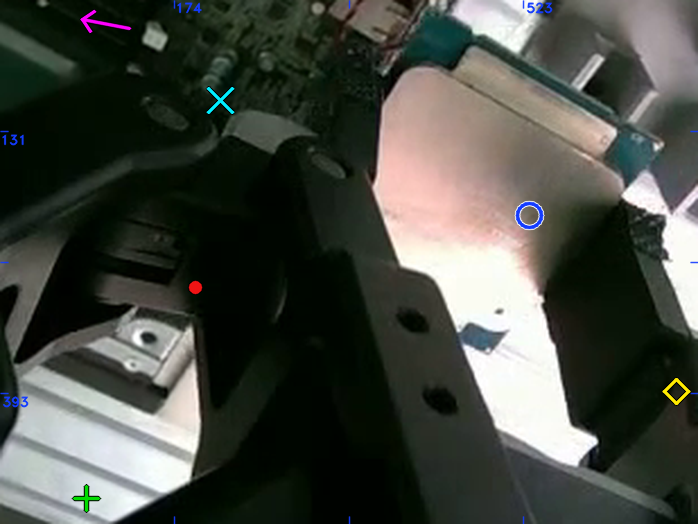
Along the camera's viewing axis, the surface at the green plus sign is 53.9 cm out.
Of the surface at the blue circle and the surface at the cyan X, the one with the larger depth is the surface at the cyan X.
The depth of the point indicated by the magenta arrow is 35.5 cm.
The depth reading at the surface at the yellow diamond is 11.1 cm.
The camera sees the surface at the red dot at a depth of 11.4 cm.
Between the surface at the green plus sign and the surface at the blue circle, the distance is 45.6 cm.
